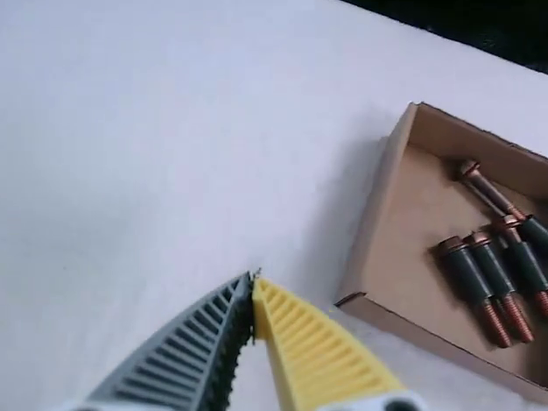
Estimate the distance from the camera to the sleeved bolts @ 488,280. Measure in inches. 10.4 inches
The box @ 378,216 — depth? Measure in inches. 9.3 inches
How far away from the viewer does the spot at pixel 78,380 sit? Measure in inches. 8.5 inches
